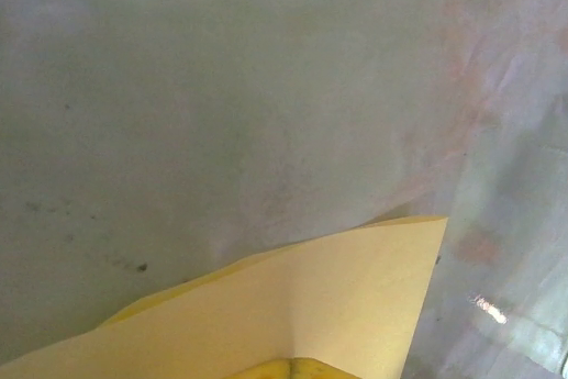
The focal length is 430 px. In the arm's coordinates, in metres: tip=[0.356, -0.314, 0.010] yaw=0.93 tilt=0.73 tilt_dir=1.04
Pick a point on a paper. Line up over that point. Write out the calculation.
Paper: at (265, 319)
Where the gripper would land: (290, 353)
Offset right in the image ≈ -0.009 m
Offset up in the image ≈ 0.016 m
Image right, in the arm's axes = (cos(yaw), sin(yaw)) = (cos(0.93), sin(0.93)) = (0.598, 0.802)
Image up, in the arm's axes = (-sin(yaw), cos(yaw)) = (-0.802, 0.598)
Move = offset right × image right + offset up × image up = -0.009 × (0.598, 0.802) + 0.016 × (-0.802, 0.598) = (-0.018, 0.002) m
Target = tip + move = (0.356, -0.314) + (-0.018, 0.002) = (0.338, -0.312) m
Length of the move = √((-0.018)² + 0.002²) = 0.018 m
Lined up already (within 0.02 m)? 0.018 < 0.02, so yes
